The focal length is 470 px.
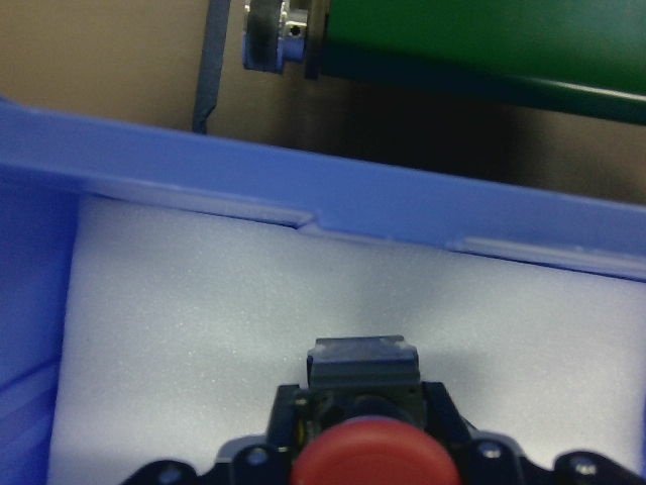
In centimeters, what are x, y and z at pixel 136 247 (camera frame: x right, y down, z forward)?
(-7.9, 0.1, 19.6)

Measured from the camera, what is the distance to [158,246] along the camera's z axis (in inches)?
7.76

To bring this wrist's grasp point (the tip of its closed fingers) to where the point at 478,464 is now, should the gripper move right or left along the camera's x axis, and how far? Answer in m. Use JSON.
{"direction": "right", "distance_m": 0.023}

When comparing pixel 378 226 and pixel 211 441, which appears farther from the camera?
pixel 211 441

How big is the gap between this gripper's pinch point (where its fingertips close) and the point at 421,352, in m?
0.054

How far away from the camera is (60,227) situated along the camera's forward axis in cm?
18.4

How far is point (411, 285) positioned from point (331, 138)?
8.2cm

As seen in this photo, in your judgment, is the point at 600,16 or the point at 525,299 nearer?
the point at 600,16

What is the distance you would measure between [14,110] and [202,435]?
15.4cm

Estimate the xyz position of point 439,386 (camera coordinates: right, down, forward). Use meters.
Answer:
(0.037, 0.046, 0.152)

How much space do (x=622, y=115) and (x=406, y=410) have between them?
135 millimetres

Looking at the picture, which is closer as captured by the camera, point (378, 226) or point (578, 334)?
point (378, 226)

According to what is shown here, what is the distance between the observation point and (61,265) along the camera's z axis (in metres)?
0.189

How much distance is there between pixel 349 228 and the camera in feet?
0.302

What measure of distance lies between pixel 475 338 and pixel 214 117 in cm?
15.9

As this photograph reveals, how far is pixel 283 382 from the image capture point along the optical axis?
0.658 ft

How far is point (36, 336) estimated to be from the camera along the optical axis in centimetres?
17.9

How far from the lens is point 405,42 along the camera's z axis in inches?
6.30

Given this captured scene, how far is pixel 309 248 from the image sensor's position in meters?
0.200

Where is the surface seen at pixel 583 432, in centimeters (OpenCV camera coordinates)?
(11.6, 8.5, 20.9)

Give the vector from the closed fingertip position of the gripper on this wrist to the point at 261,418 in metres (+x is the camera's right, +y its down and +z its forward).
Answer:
(-0.039, 0.017, 0.040)

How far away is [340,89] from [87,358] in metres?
0.166

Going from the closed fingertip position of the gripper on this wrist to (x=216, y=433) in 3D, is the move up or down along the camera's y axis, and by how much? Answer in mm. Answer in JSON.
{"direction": "down", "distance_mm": 23}

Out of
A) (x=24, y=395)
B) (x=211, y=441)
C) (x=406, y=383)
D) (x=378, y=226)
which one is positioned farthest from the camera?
(x=211, y=441)

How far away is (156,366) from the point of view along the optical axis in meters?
0.197

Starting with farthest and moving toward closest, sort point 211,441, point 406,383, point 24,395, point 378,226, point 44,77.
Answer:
point 44,77
point 211,441
point 24,395
point 406,383
point 378,226

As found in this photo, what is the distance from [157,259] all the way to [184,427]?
0.072m
